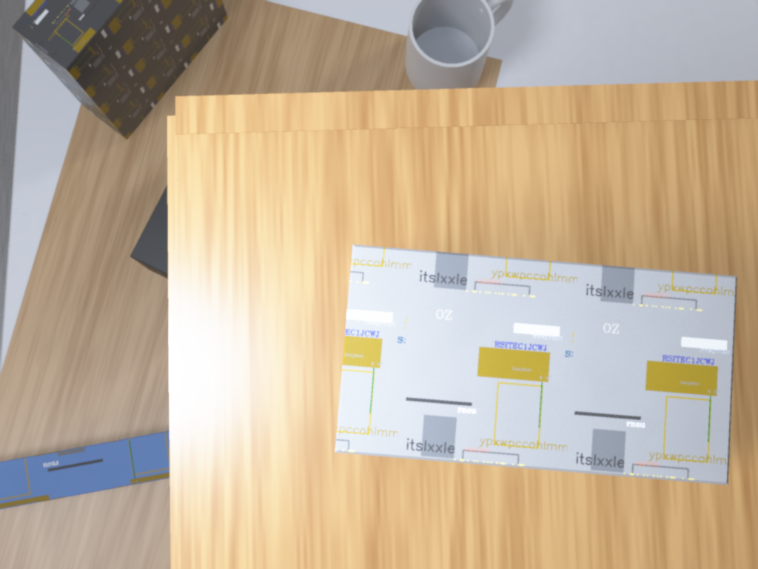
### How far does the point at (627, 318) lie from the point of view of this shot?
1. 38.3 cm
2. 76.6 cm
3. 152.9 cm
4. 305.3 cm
1

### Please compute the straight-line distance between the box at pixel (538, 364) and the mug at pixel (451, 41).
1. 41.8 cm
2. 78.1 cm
2

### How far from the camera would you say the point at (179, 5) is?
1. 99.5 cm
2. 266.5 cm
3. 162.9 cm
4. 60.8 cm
1

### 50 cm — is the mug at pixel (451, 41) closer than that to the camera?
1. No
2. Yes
1

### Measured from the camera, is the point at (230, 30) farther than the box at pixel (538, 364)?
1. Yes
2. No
1

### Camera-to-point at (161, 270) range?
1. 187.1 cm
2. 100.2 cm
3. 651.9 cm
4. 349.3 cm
2

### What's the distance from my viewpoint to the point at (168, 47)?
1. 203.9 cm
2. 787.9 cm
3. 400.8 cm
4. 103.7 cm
4

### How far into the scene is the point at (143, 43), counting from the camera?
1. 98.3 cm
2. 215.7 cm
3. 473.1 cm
1

